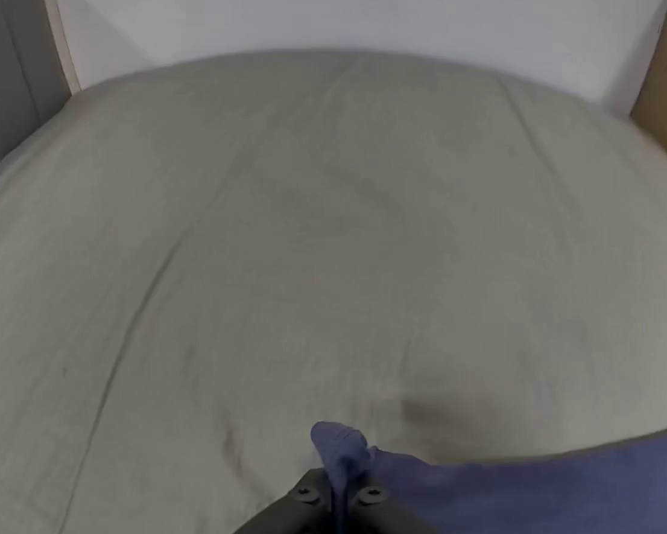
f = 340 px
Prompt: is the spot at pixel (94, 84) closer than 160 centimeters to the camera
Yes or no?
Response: Yes.

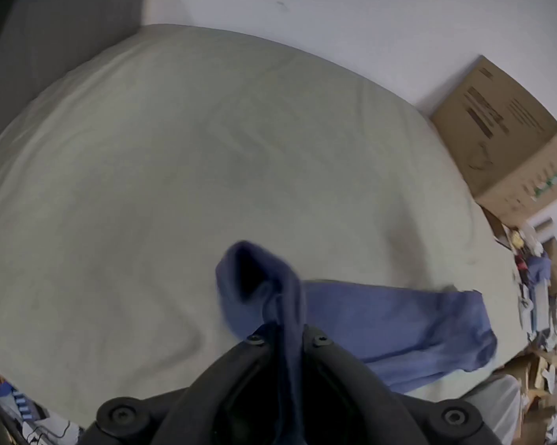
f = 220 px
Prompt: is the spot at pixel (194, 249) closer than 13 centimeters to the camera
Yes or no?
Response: No.

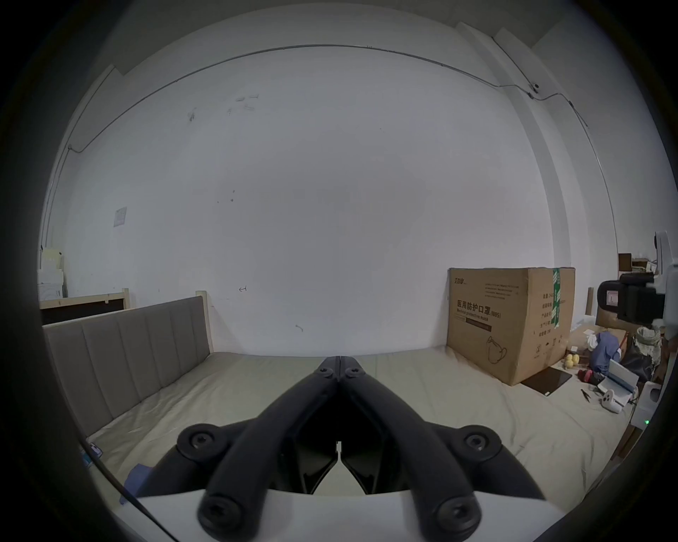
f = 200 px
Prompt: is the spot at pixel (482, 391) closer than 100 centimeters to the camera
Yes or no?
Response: Yes.

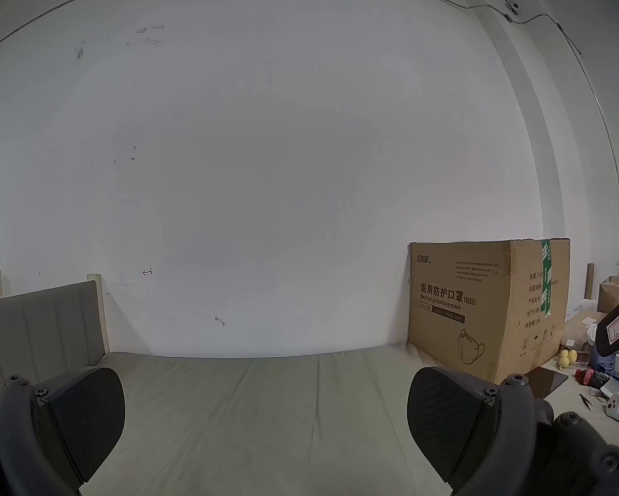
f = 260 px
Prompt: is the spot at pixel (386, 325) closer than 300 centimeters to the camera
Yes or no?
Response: Yes.

